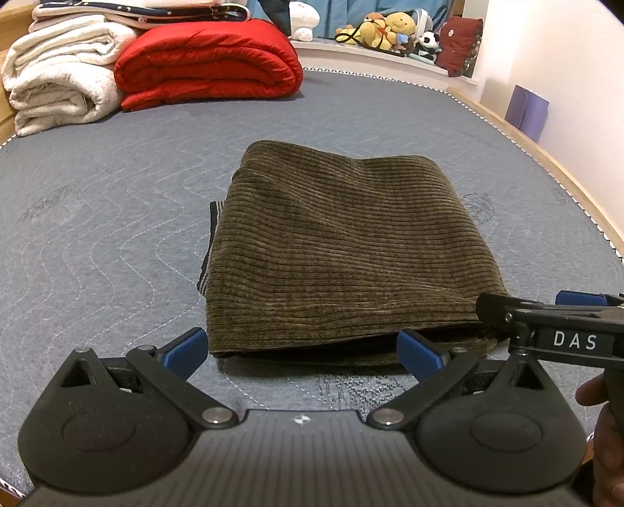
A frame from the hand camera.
(1) Is a grey quilted mattress visible?
Solution: yes
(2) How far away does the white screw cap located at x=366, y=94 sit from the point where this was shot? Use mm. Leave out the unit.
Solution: not in frame
(3) For this image, determine the depth of the point at x=461, y=383. Use mm. Leave out the unit.
Solution: 73
(4) What depth would a depth sensor at the camera report for the olive-brown corduroy pants located at x=343, y=250? Use mm. Leave out the unit.
Solution: 253
(5) What's the spatial distance between the point at x=351, y=190 and the point at x=340, y=77? Use mm. Leave out the unit.
Solution: 1125
(6) How far is it from the point at x=268, y=299 over to the rolled red quilt located at x=206, y=64? Use mm. Leave out the unit.
Solution: 817
